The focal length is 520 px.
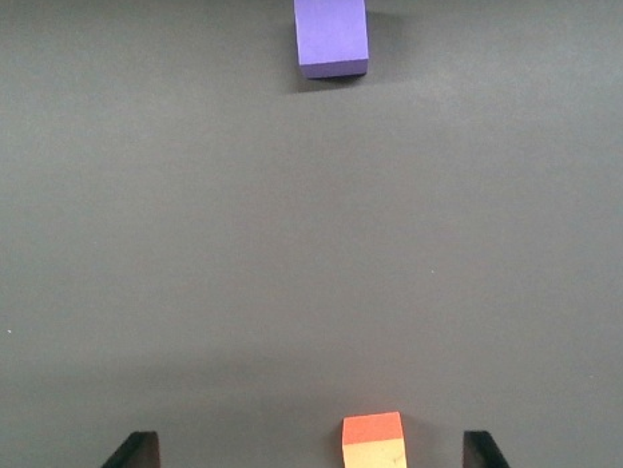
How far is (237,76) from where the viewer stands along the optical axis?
536mm

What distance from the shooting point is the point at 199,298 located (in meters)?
0.558

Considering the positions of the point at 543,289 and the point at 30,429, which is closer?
the point at 543,289

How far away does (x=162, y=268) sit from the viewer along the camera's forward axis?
558 mm

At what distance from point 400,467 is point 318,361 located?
0.136 meters

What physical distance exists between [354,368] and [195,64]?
356 millimetres

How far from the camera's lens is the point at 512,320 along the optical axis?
53.2 centimetres

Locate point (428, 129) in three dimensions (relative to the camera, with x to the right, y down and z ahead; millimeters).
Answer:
(118, -106, 525)

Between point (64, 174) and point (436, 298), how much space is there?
1.354 feet

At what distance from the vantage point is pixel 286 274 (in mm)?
548

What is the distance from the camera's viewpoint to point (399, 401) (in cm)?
54.9

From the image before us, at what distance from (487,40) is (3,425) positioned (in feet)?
2.199

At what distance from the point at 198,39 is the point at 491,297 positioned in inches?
15.73

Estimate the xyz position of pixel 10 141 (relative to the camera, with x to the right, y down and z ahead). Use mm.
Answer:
(-316, -97, 560)

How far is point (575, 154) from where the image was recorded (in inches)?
20.26

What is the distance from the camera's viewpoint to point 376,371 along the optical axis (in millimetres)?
549

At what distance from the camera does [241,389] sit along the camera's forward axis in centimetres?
56.3

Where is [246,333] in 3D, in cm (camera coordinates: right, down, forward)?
(-7.0, 10.8, 55.7)

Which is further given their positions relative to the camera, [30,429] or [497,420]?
[30,429]

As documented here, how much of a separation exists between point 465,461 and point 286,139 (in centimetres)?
43.1
